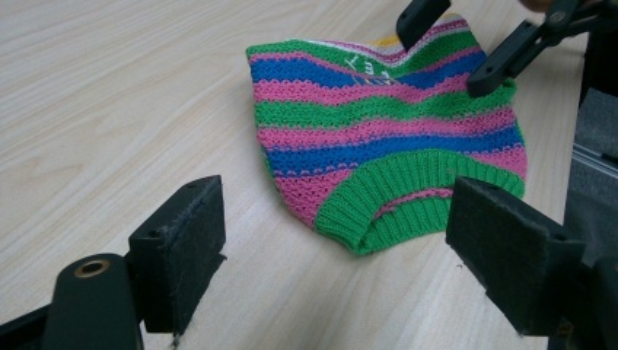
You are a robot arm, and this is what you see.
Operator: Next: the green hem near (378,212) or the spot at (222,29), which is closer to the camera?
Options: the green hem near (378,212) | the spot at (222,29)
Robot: the green hem near (378,212)
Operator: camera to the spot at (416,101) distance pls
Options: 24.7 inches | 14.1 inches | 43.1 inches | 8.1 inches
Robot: 8.1 inches
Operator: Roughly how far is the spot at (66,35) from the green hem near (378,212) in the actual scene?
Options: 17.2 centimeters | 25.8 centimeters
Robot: 25.8 centimeters
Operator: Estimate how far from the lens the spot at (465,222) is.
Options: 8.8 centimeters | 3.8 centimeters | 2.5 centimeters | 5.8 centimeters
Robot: 8.8 centimeters
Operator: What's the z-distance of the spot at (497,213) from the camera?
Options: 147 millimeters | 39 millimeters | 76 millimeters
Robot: 76 millimeters
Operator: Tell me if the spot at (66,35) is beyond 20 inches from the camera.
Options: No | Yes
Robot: No
